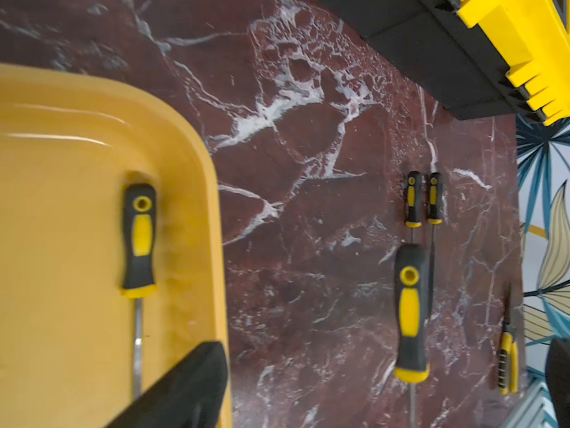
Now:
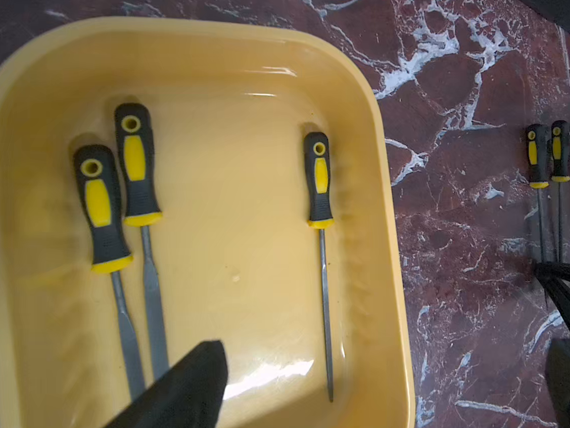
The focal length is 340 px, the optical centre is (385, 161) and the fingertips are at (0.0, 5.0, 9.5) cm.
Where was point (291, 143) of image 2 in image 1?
[110, 196]
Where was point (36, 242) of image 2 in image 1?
out of view
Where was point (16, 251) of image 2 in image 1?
out of view
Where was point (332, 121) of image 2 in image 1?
[163, 172]
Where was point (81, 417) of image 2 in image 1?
out of view
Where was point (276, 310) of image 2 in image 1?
[60, 406]
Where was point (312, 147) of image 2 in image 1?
[132, 202]
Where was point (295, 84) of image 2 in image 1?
[116, 129]
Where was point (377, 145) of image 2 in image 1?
[208, 203]
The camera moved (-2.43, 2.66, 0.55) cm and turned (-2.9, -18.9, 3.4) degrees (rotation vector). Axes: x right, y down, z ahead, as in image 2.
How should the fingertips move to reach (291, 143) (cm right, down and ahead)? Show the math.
Same point in image 1: (110, 196)
Lens distortion: small, but non-square pixels can throw off triangulation
Depth ≈ 23.2 cm
Right of the camera = (x - centre x) * depth / focal length = (291 - 385) * 23.2 / 340 = -6.4 cm
Down from the camera = (y - centre y) * depth / focal length = (143 - 161) * 23.2 / 340 = -1.2 cm
From the fingertips = (right, down, depth) - fingertips = (-6.4, -1.2, 23.2) - (0.0, 5.0, 9.5) = (-6.4, -6.2, 13.7) cm
Between the fingers? no
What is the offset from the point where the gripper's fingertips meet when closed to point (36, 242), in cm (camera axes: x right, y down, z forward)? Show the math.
Same point in image 1: out of view, so can't triangulate
Depth ≈ 14.4 cm
Right of the camera ≈ -14.8 cm
Down from the camera ≈ 3.2 cm
From the fingertips = (right, down, depth) - fingertips = (-14.8, 3.2, 14.4) - (0.0, 5.0, 9.5) = (-14.8, -1.8, 4.9) cm
Between the fingers? no
